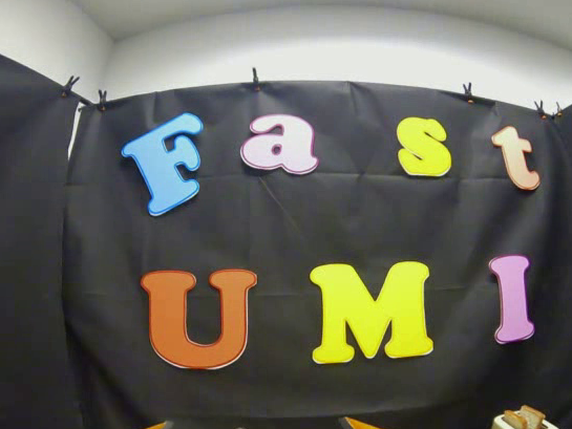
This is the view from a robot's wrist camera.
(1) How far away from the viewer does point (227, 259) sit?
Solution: From where the picture was taken, point (227, 259) is about 848 mm away.
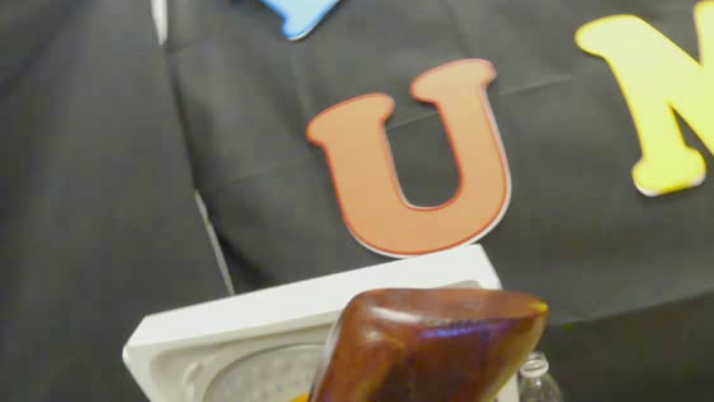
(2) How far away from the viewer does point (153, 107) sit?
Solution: From where the picture was taken, point (153, 107) is about 677 mm away.
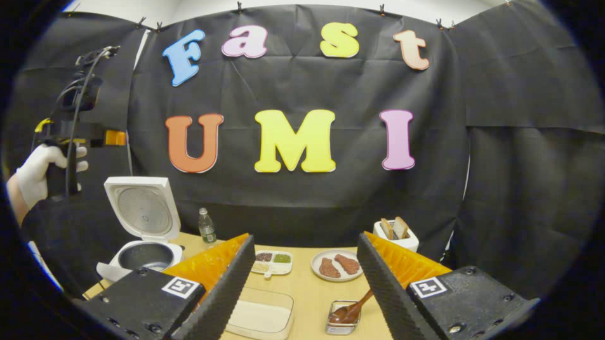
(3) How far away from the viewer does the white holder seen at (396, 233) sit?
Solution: From where the picture was taken, the white holder seen at (396, 233) is about 629 mm away.
